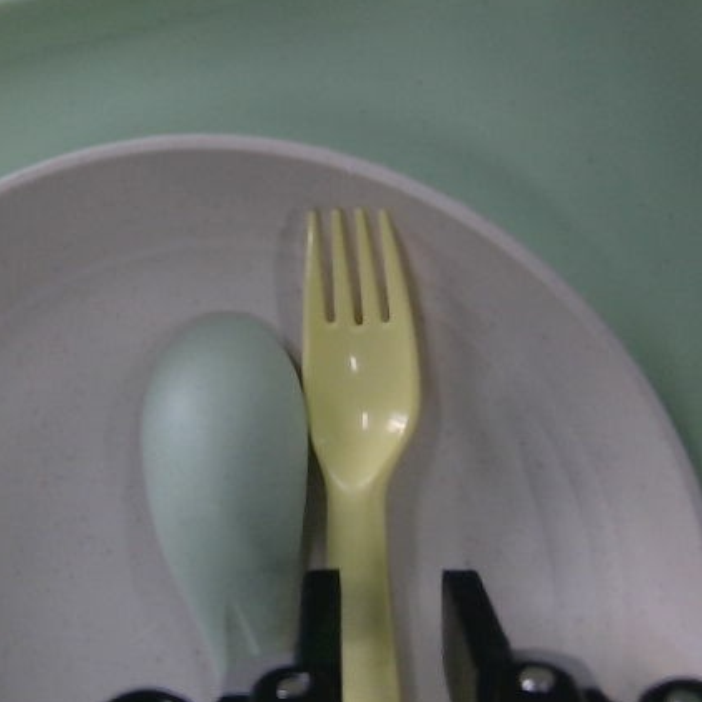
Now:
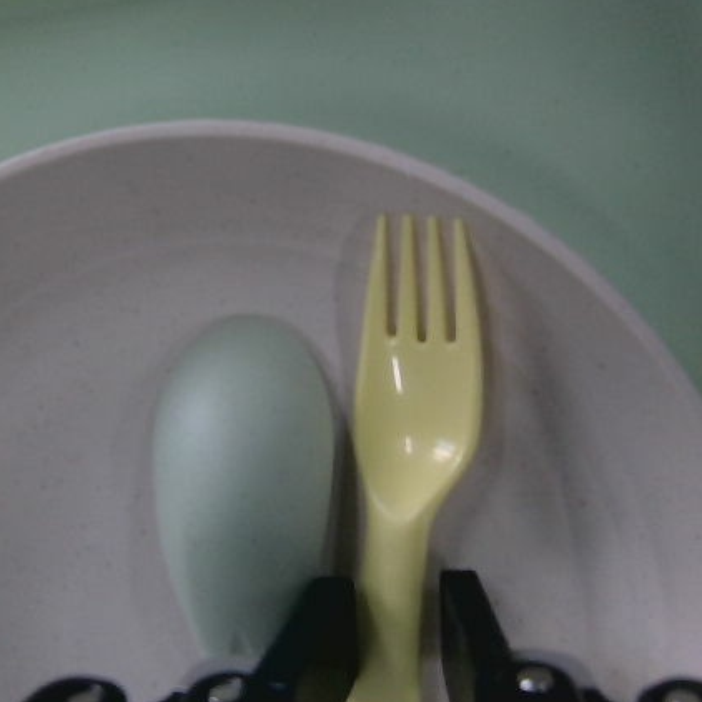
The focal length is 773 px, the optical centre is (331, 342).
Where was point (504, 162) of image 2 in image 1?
[449, 155]
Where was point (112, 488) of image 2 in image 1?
[108, 480]
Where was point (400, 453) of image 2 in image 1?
[367, 429]
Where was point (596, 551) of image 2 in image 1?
[557, 509]
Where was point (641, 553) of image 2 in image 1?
[596, 507]
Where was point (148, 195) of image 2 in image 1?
[120, 208]
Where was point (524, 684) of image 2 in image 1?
on the gripper
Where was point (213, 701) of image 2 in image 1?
on the gripper
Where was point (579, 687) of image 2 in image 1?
on the gripper
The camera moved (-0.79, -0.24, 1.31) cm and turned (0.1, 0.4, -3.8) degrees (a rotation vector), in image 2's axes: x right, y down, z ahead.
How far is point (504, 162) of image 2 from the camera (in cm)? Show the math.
Same point in image 1: (449, 155)
Lens distortion: small
Corrected for the turn = (449, 155) rotated by (-0.1, -0.4, 3.8) degrees = (456, 165)
Parallax in x = 456 − 504 = -48 px
Pixels from centre = 456 − 331 = 125 px
Depth = (focal length × move right − pixels from centre × move ahead) / parallax = (773 × (-0.79) − 125 × 1.31) / (-48) = (-610.67 − 163.75) / (-48) = -774.42 / (-48) = 16.1 cm
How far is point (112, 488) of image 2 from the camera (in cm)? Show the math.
Same point in image 1: (108, 480)
Lens distortion: small
Corrected for the turn = (108, 480) rotated by (-0.1, -0.4, 3.8) degrees = (93, 466)
Parallax in y = 466 − 488 = -22 px
Pixels from centre = 466 − 342 = 124 px
Depth = (focal length × move down − pixels from centre × move ahead) / parallax = (773 × (-0.24) − 124 × 1.31) / (-22) = (-185.52 − 162.44) / (-22) = -347.96 / (-22) = 15.8 cm
